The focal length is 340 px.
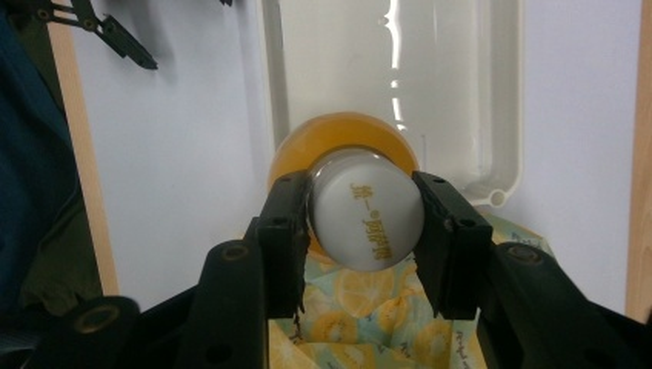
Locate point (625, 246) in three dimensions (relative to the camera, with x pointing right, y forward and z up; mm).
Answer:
(311, 345, -65)

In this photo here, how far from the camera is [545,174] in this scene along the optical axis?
0.322 meters

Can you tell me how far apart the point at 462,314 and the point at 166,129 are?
0.267m

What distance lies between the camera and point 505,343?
67 millimetres

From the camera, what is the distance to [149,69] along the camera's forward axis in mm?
248

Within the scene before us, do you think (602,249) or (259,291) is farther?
(602,249)

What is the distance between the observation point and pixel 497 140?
0.296m

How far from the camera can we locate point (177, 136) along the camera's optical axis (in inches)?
10.96

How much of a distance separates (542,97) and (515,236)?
0.147 m

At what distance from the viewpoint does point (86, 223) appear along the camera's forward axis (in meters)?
0.347

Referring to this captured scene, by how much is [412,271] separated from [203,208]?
182mm

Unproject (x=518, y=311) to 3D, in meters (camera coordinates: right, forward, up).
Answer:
(0.034, 0.059, -0.023)

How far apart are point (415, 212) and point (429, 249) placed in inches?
0.40

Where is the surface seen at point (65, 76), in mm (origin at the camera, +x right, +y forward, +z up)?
(-215, 274, 89)

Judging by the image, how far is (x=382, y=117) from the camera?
0.293 meters

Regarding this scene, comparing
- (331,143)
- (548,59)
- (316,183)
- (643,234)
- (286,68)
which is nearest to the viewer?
(316,183)

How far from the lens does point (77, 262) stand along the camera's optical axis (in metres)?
0.341

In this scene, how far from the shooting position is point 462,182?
30.8 cm

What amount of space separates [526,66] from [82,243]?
1.538ft

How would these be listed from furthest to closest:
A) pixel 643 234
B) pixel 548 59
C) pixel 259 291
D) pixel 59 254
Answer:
pixel 643 234, pixel 59 254, pixel 548 59, pixel 259 291

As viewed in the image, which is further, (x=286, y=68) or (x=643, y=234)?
(x=643, y=234)

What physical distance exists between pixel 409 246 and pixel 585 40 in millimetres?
344

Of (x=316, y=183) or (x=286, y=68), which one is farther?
(x=286, y=68)
